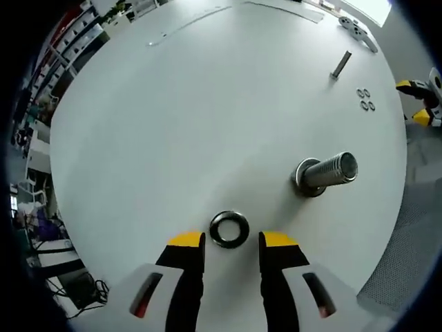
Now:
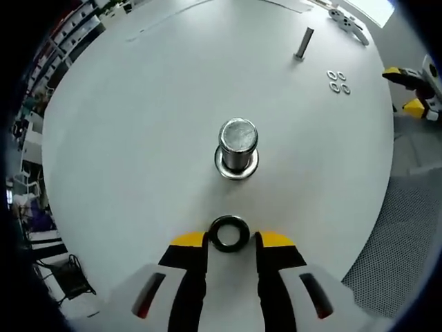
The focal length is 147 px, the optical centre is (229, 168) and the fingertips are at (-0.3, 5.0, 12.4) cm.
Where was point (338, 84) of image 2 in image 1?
[365, 101]
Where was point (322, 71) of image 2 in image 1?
[353, 89]
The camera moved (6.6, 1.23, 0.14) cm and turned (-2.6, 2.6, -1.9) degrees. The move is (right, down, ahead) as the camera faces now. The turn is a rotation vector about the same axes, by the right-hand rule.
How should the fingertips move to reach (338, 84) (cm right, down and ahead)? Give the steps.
In image 1: (365, 101)
Lens distortion: too large to triangulate
Estimated depth ≈ 14.8 cm
Right of the camera ≈ 16.5 cm
Down from the camera ≈ -12.8 cm
Offset = (right, down, depth) - fingertips = (16.5, -12.8, 14.8) - (-0.3, 5.0, 12.4) = (16.8, -17.8, 2.4) cm
Would the fingertips close on that exact spot? no
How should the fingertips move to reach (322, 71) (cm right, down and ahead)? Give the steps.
In image 1: (353, 89)
Lens distortion: too large to triangulate
Estimated depth ≈ 15.2 cm
Right of the camera ≈ 14.2 cm
Down from the camera ≈ -14.7 cm
Offset = (right, down, depth) - fingertips = (14.2, -14.7, 15.2) - (-0.3, 5.0, 12.4) = (14.5, -19.7, 2.8) cm
Would the fingertips close on that exact spot? no
